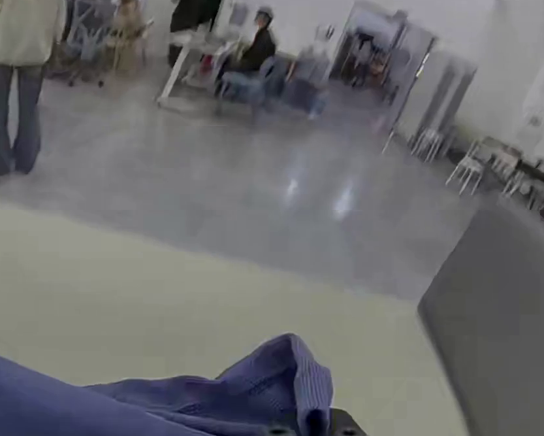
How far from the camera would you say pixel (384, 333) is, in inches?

About 40.3 in.

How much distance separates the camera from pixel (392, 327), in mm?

About 1057 mm.

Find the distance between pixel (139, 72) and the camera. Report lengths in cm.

About 500.3 cm.

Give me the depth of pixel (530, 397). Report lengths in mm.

About 613 mm.

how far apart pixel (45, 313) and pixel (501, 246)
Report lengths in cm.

About 117.1 cm.

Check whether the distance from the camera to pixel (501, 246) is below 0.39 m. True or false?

False.

